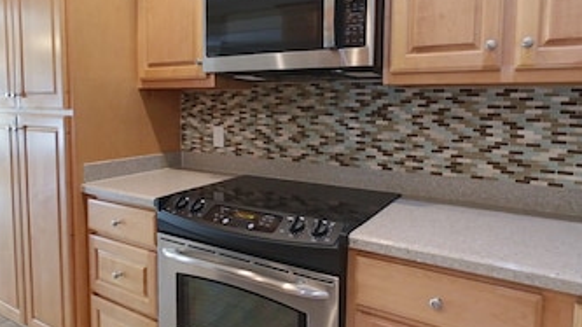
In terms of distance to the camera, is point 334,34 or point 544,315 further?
point 334,34

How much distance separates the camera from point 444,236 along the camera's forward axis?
1247 mm

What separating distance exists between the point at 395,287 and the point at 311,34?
884 millimetres

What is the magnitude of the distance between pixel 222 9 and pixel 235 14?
0.23 feet

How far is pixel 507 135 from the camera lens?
1553 millimetres

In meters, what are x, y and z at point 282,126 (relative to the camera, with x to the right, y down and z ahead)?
(-0.05, -0.19, 2.05)

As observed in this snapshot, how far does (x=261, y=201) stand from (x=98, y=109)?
0.95 meters

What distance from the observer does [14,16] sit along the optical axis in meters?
1.94

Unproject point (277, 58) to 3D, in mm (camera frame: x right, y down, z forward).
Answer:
(-55, -402, 1537)

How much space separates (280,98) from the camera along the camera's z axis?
2029 millimetres

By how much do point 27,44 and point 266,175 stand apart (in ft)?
4.31

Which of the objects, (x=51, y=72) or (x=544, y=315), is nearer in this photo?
(x=544, y=315)

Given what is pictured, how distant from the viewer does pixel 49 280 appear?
203cm

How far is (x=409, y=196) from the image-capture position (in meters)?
1.74

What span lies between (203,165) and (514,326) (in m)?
1.68

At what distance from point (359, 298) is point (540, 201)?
781 millimetres

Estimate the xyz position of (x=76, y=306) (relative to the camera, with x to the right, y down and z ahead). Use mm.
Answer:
(-1014, 665, 1966)

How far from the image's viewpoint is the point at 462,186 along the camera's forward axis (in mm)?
1646

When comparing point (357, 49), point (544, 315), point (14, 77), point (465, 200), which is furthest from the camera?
point (14, 77)

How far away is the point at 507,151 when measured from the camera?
156 cm

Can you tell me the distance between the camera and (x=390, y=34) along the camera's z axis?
1.42 meters

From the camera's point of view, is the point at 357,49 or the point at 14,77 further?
the point at 14,77

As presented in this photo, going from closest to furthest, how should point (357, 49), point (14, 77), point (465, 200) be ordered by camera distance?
point (357, 49) < point (465, 200) < point (14, 77)
